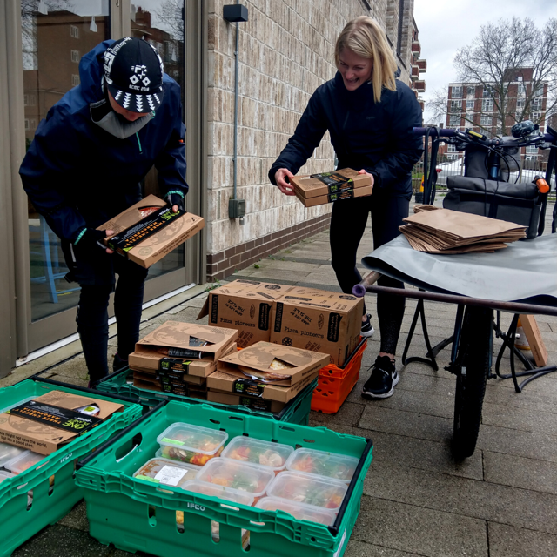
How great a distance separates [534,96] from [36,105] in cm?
3946

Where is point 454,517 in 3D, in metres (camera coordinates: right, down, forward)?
(0.68, 0.92, 2.14)

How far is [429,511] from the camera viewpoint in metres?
2.17

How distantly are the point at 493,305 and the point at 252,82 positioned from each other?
526cm

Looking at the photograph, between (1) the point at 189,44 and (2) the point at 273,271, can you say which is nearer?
(1) the point at 189,44

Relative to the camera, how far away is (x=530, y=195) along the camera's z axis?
2.97 m

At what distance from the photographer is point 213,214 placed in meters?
5.58

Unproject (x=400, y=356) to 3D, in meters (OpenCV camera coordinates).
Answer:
(0.88, 0.56, 4.00)

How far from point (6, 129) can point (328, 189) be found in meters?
1.83

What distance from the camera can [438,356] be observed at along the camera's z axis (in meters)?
3.98

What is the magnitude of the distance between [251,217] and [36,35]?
355 cm

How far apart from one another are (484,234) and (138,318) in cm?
186

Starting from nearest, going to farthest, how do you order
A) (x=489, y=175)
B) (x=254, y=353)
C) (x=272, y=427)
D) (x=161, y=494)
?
1. (x=161, y=494)
2. (x=272, y=427)
3. (x=254, y=353)
4. (x=489, y=175)

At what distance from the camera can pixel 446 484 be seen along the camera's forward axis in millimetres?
2369

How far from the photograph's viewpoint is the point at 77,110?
91.9 inches

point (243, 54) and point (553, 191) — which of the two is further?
point (243, 54)

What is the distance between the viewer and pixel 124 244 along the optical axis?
96.2 inches

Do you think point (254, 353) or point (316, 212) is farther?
point (316, 212)

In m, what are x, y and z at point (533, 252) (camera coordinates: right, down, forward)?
(1.05, -0.11, 2.30)

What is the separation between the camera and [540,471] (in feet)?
8.22

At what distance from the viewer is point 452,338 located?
11.1ft

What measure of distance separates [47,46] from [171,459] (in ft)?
9.07

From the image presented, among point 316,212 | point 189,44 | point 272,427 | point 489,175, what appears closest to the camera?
point 272,427
